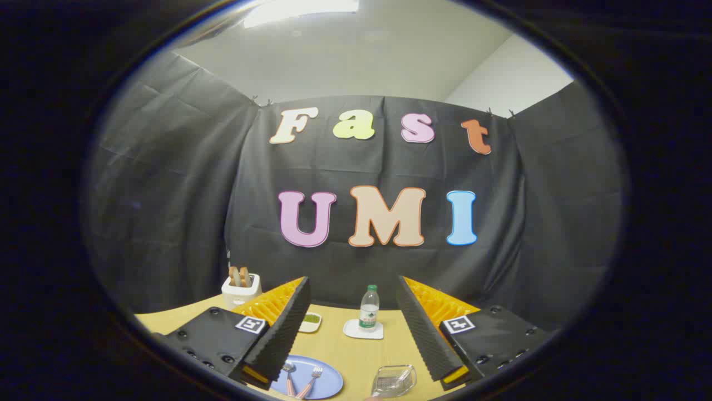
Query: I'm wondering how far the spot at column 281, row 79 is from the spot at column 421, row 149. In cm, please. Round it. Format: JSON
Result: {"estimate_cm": 206}
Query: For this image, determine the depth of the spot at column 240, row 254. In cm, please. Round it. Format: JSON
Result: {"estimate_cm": 85}
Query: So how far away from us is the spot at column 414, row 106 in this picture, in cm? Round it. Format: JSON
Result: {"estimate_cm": 103}
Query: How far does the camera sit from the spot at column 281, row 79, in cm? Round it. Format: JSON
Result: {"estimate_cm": 155}
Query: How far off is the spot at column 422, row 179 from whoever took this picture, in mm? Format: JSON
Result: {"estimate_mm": 889}
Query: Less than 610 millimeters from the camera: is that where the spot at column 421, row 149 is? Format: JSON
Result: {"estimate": false}
